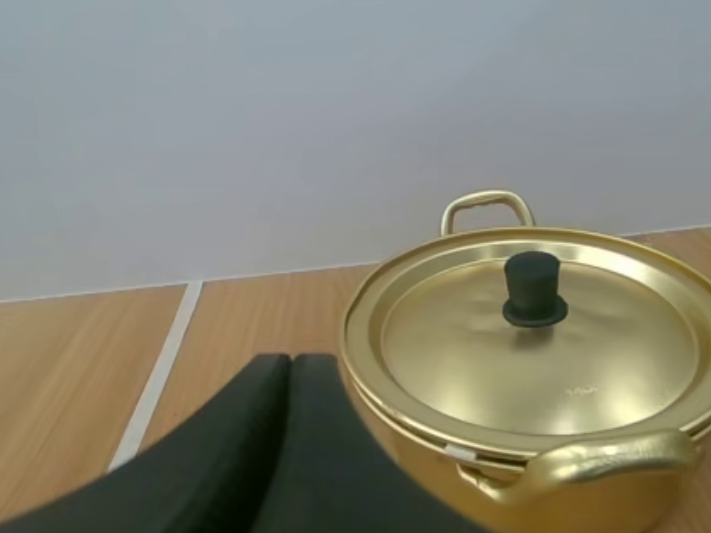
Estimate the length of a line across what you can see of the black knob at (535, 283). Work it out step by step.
Physical size ≈ 3.2 cm
Edge pixels: (535, 252), (535, 326)
Apparent size = 326 - 252 = 74 px
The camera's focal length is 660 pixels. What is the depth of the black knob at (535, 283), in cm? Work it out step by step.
Distance from the camera = focal length * physical size / apparent size = 660 * 3.2 / 74 = 28.5 cm
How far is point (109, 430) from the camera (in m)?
0.36
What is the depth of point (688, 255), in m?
0.46
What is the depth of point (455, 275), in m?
0.34
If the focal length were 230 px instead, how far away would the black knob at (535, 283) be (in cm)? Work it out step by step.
Distance from the camera = focal length * physical size / apparent size = 230 * 3.2 / 74 = 9.9 cm
